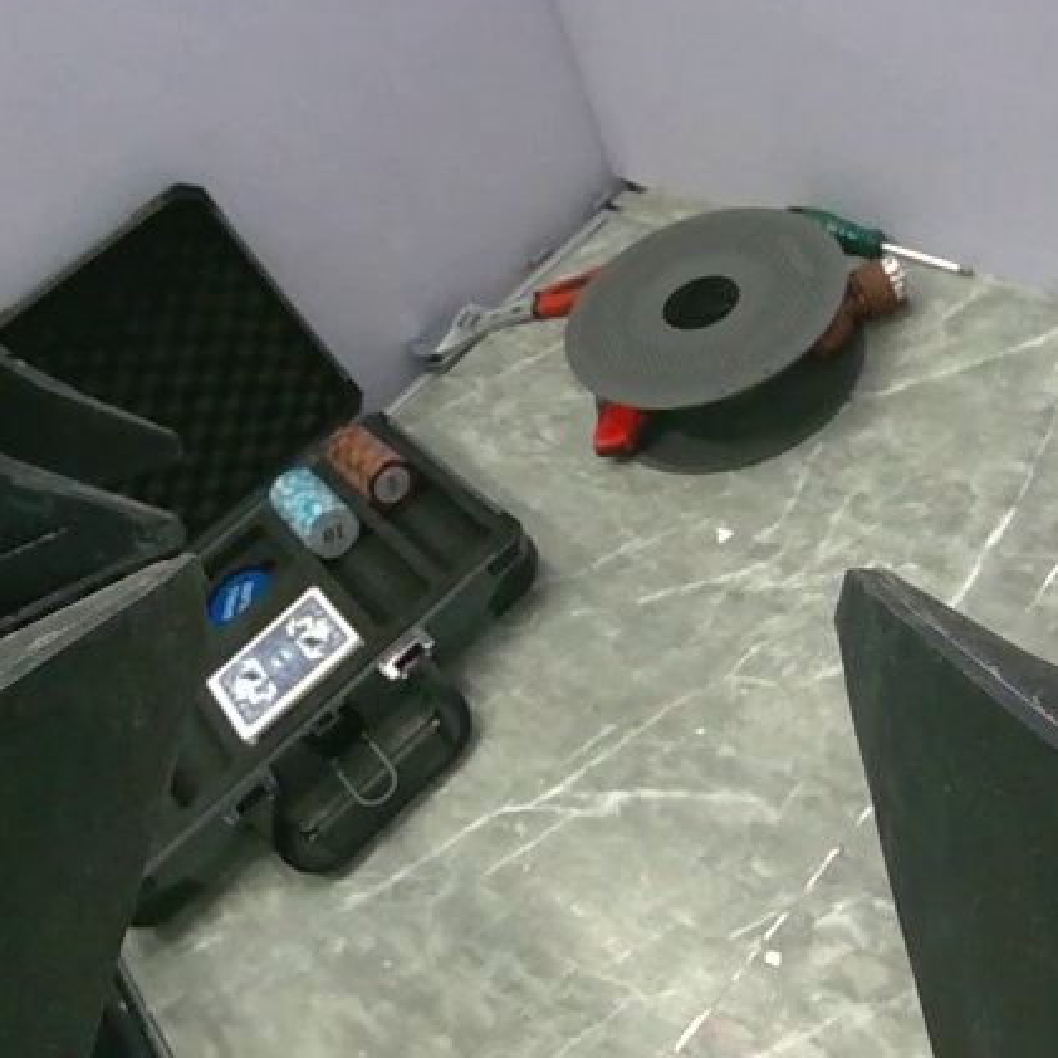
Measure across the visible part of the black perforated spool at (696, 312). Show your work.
True span ~ 19.8 cm
Opposite edges: (570, 367), (841, 251)
Apparent span = sqrt((841 - 570)**2 + (367 - 251)**2) = 295 px
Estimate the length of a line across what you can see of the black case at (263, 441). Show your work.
True span ~ 45.4 cm
Opposite edges: (203, 191), (363, 850)
Apparent span = sqrt((363 - 203)**2 + (850 - 191)**2) = 678 px
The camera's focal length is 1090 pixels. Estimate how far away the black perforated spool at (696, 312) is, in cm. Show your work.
Distance from the camera = focal length * true span / apparent span = 1090 * 19.8 / 295 = 73.2 cm
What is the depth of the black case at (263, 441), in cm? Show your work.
Distance from the camera = focal length * true span / apparent span = 1090 * 45.4 / 678 = 73.0 cm
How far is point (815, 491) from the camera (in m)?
0.69
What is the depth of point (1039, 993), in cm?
8.7
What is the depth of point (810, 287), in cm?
71.5
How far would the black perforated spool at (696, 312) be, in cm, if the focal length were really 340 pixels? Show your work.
Distance from the camera = focal length * true span / apparent span = 340 * 19.8 / 295 = 22.8 cm
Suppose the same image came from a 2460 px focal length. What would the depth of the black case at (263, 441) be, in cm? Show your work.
Distance from the camera = focal length * true span / apparent span = 2460 * 45.4 / 678 = 164.7 cm
